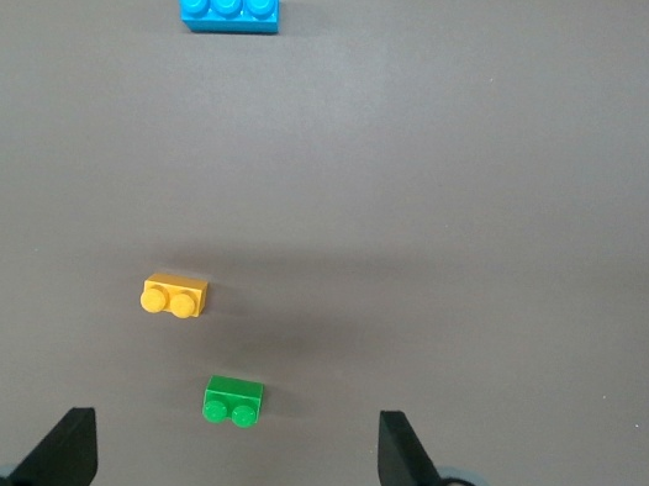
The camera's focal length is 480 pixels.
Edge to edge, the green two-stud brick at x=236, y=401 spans 63 mm.
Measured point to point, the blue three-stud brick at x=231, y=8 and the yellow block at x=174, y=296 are 292 mm apart.
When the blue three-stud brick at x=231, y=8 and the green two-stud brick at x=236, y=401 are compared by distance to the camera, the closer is the blue three-stud brick.
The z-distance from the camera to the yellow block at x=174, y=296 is 506 mm.
